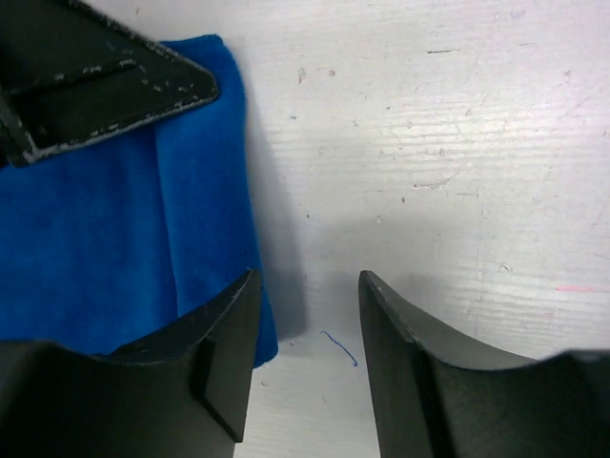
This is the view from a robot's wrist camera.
Depth to the spot at <135, 132>, please. Answer: 7.2in.
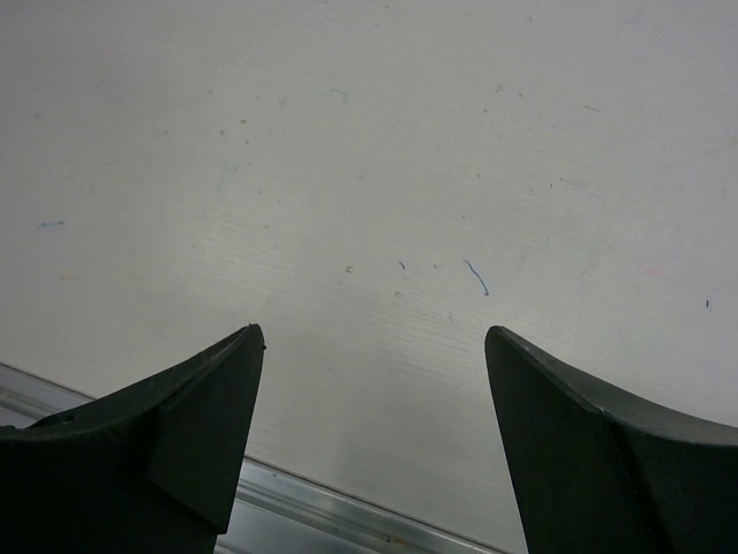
Depth to the spot at <75, 69>, please. Answer: 12.0in.
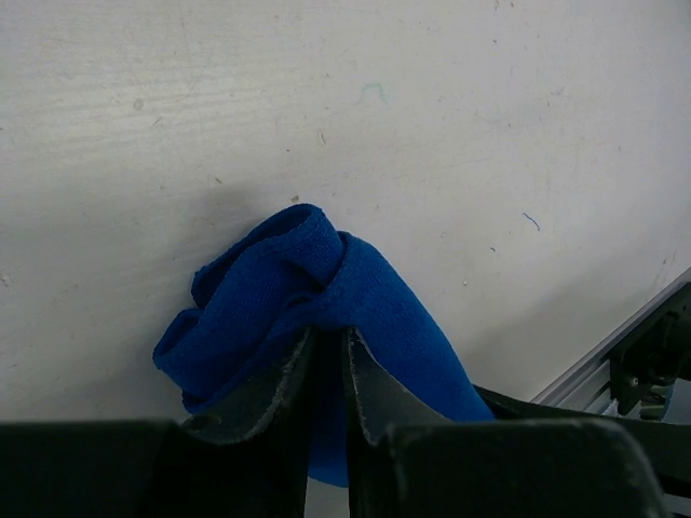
Depth to the spot at <449, 113>, please. Answer: 8.9in.
